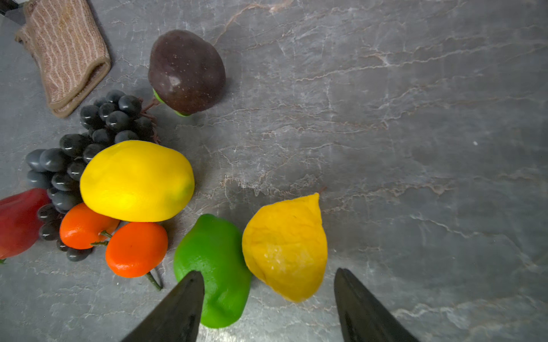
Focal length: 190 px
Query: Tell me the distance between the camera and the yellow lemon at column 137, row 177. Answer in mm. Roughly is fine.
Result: 131 millimetres
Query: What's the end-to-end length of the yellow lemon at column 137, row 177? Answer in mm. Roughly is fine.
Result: 80 millimetres
